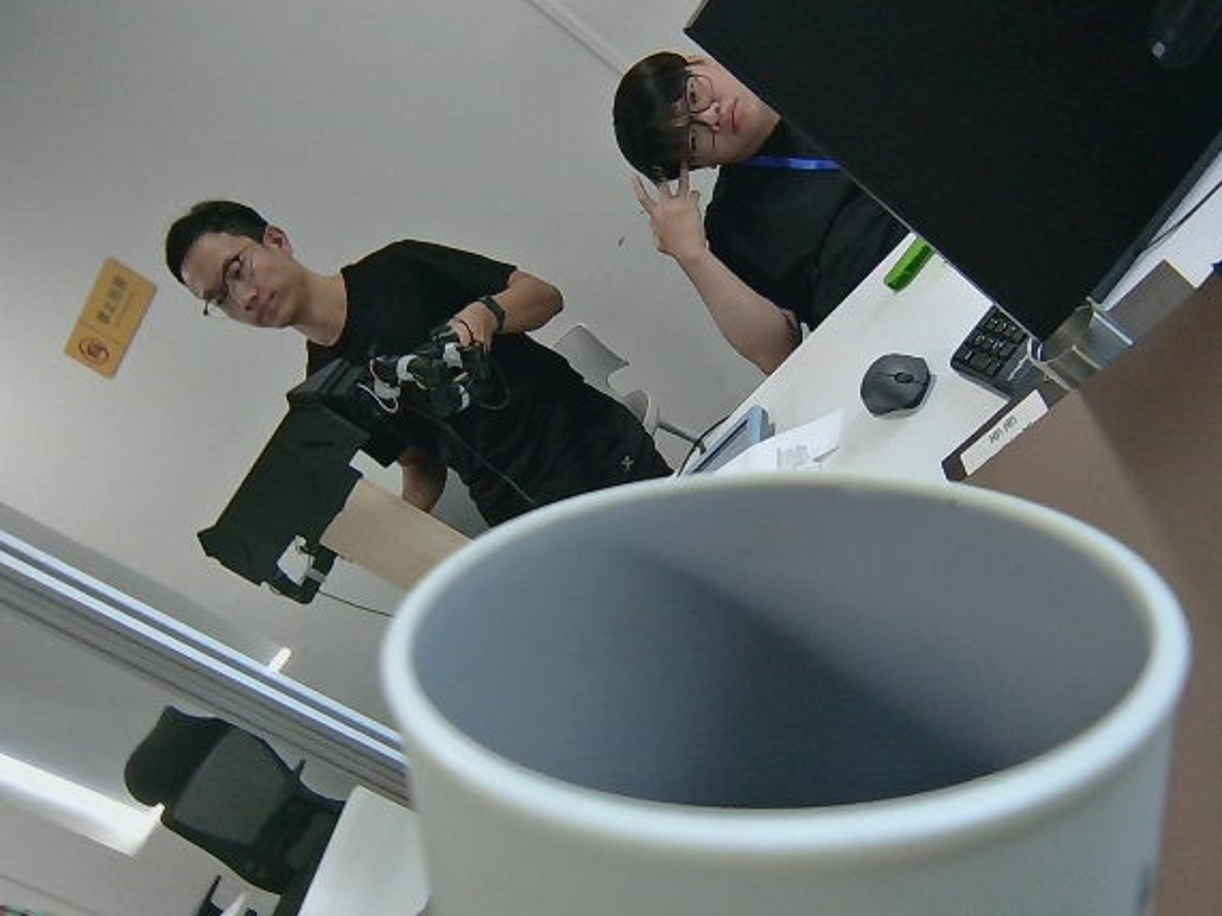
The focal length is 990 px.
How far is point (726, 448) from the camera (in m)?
1.362
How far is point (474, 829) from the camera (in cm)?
8.4
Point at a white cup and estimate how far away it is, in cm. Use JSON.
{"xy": [792, 728], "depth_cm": 14.9}
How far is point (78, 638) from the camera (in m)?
0.855
